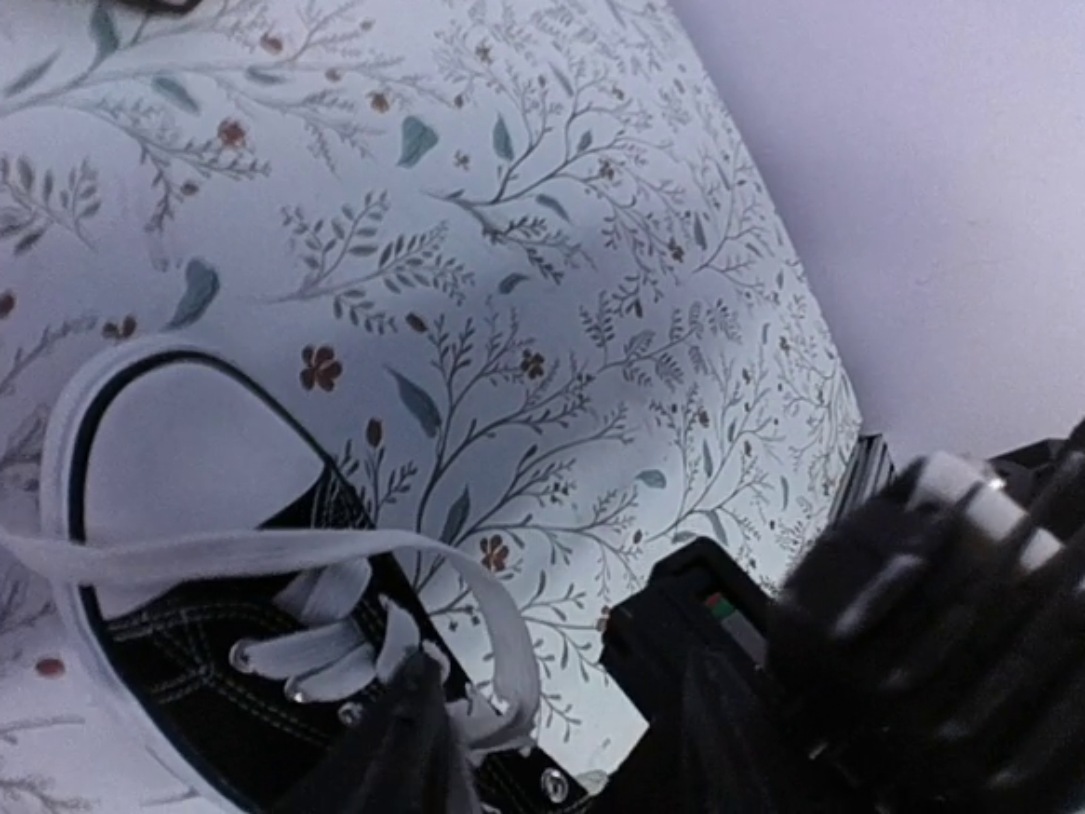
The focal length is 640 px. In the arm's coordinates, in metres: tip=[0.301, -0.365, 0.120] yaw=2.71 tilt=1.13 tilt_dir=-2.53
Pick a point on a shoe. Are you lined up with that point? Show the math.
Shoe: pixel (241, 610)
Going straight down, the gripper lands at: (357, 659)
Offset right in the picture ≈ -0.028 m
Offset up in the picture ≈ 0.009 m
Picture right, in the arm's axes = (cos(yaw), sin(yaw)) = (cos(2.71), sin(2.71)) = (-0.908, 0.418)
Picture up, in the arm's axes = (-sin(yaw), cos(yaw)) = (-0.418, -0.908)
Move = offset right × picture right + offset up × picture up = -0.028 × (-0.908, 0.418) + 0.009 × (-0.418, -0.908) = (0.022, -0.020) m
New position = tip + move = (0.301, -0.365) + (0.022, -0.020) = (0.323, -0.385) m
Distance to move = √(0.022² + (-0.020)²) = 0.030 m
Lined up (within 0.02 m)? 0.030 ≥ 0.02, so no
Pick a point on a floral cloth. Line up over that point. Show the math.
Floral cloth: pixel (430, 170)
Going straight down, the gripper lands at: (357, 659)
Offset right in the picture ≈ 0.032 m
Offset up in the picture ≈ 0.201 m
Picture right, in the arm's axes = (cos(yaw), sin(yaw)) = (cos(2.71), sin(2.71)) = (-0.908, 0.418)
Picture up, in the arm's axes = (-sin(yaw), cos(yaw)) = (-0.418, -0.908)
Move = offset right × picture right + offset up × picture up = 0.032 × (-0.908, 0.418) + 0.201 × (-0.418, -0.908) = (-0.113, -0.169) m
New position = tip + move = (0.301, -0.365) + (-0.113, -0.169) = (0.188, -0.534) m
Distance to move = √((-0.113)² + (-0.169)²) = 0.203 m
Lined up to begin with (within 0.02 m)? 0.203 ≥ 0.02, so no
